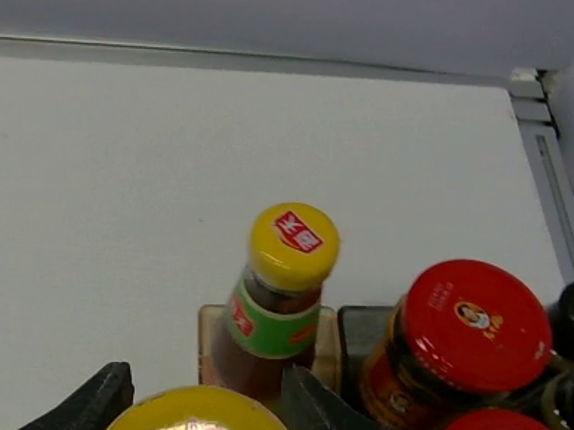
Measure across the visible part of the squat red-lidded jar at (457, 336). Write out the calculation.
Real size ≈ 9.8 cm
Edges: (362, 387), (535, 296)
Apparent size = √((535 − 362)² + (387 − 296)²) = 195 px
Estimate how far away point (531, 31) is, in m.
0.51
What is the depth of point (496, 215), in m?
0.46
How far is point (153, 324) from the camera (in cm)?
39.9
